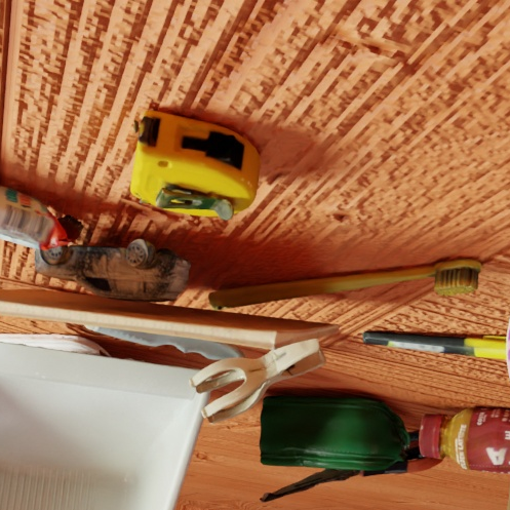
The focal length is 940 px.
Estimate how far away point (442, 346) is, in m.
0.630
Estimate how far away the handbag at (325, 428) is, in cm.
91.1
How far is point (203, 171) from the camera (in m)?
0.392
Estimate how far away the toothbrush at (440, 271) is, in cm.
55.4
